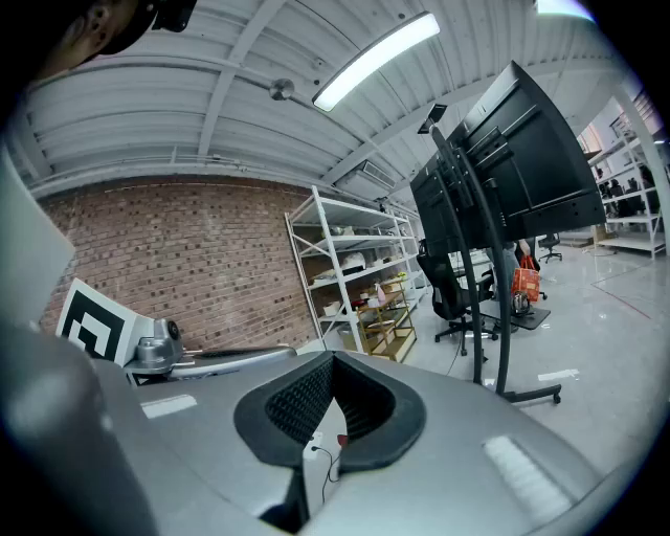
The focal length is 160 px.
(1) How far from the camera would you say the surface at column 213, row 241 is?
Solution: The depth is 51.0 inches.
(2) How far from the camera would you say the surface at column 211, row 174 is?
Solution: The depth is 52.2 inches.
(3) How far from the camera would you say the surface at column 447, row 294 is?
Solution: The depth is 52.1 inches.
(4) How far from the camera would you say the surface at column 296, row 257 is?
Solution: The depth is 73.6 inches.
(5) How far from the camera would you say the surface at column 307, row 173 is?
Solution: The depth is 96.4 inches.
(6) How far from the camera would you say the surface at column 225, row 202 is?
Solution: The depth is 55.9 inches.
